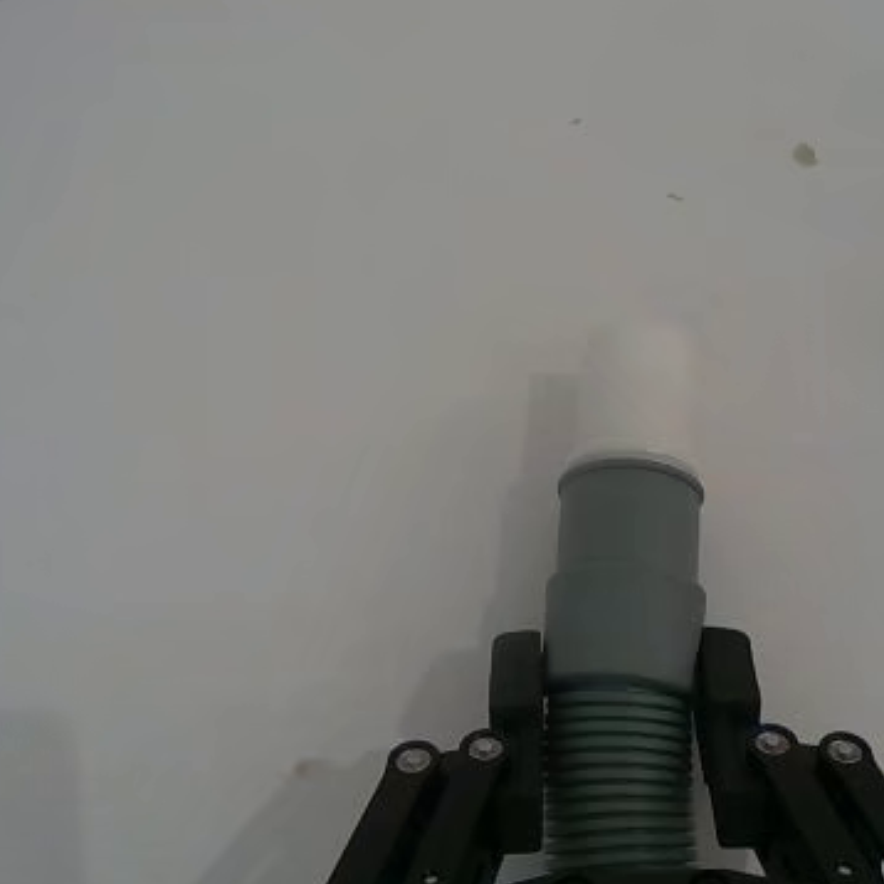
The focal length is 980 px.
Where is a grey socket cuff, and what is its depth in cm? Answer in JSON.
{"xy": [623, 603], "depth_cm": 16.5}
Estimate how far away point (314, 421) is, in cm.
21.0
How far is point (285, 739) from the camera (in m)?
0.184
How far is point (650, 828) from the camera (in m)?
0.154
